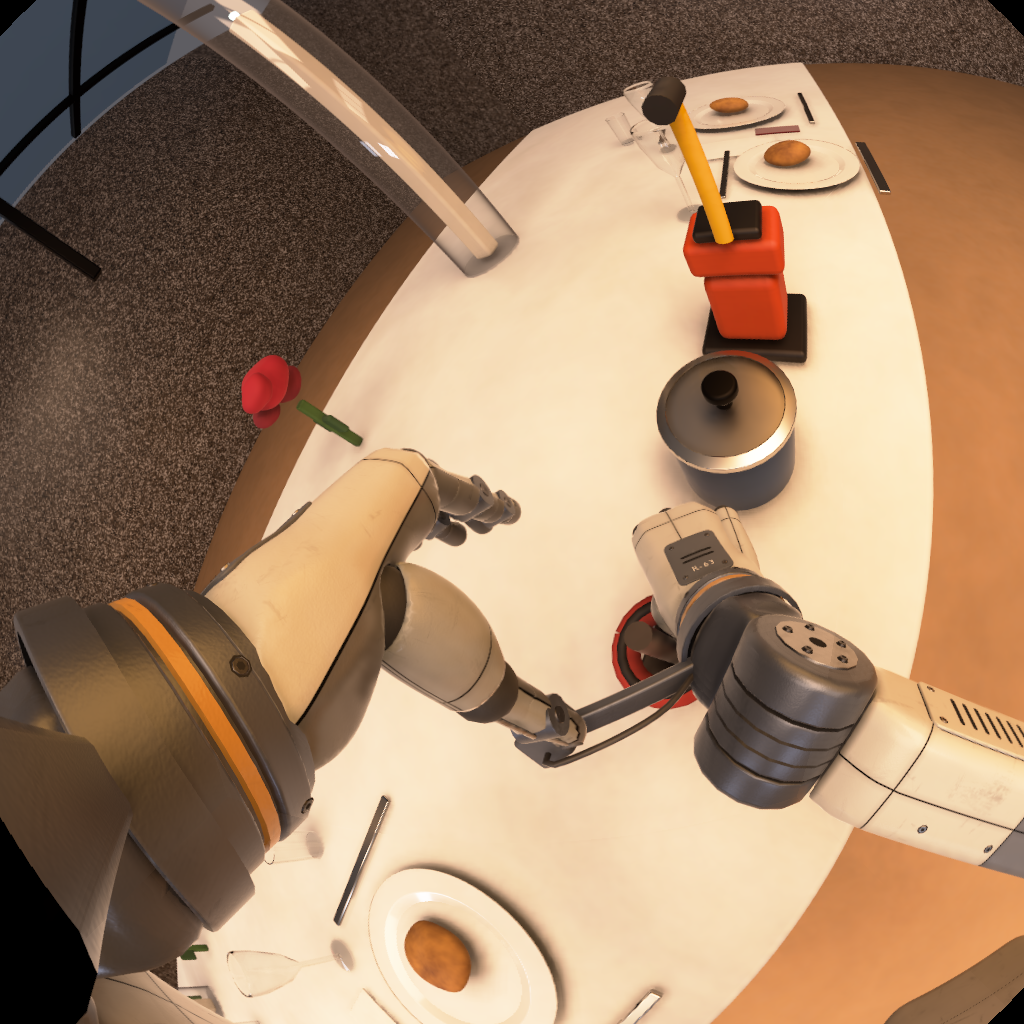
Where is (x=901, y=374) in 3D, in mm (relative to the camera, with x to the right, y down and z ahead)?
(447, -158, 318)

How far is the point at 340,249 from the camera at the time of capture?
4.622m

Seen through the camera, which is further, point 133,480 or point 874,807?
point 133,480

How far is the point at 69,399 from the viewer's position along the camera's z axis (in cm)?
255.3

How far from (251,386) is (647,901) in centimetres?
95.5

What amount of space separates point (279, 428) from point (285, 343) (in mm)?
1355

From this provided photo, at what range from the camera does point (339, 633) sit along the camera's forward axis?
7.5cm

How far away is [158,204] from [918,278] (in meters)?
6.451

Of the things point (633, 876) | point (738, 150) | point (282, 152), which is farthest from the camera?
point (282, 152)

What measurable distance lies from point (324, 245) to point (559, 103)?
366.6 cm

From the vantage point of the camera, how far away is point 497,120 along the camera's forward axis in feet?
13.532

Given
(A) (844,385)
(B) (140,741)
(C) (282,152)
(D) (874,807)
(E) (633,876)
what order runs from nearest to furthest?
(B) (140,741) < (D) (874,807) < (E) (633,876) < (A) (844,385) < (C) (282,152)

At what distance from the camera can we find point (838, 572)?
0.310 meters

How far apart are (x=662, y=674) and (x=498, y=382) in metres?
0.623

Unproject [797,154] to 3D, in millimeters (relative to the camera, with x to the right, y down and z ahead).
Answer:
(559, -700, 472)

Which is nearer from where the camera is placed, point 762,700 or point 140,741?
point 140,741

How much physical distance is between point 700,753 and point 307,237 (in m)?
6.149

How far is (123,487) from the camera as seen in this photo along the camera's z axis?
3.233 metres

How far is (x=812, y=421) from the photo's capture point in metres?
0.375

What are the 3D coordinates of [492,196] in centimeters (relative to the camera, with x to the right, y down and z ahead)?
(-7.2, -116.3, 125.1)

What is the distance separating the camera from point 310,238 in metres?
4.266

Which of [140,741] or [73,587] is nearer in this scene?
[140,741]

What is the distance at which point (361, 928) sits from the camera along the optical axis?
1.326ft
